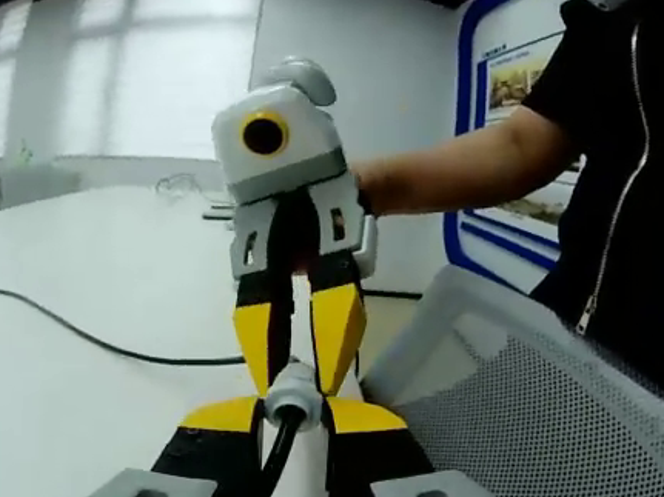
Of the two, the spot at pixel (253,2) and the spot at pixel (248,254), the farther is the spot at pixel (253,2).
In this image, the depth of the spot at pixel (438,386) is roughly 0.3 m.
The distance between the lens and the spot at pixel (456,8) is 2.0 m.
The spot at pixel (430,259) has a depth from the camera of 2.5 m.
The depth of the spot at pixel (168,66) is 2.0 m.
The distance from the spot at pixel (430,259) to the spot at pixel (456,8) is 2.2 m.
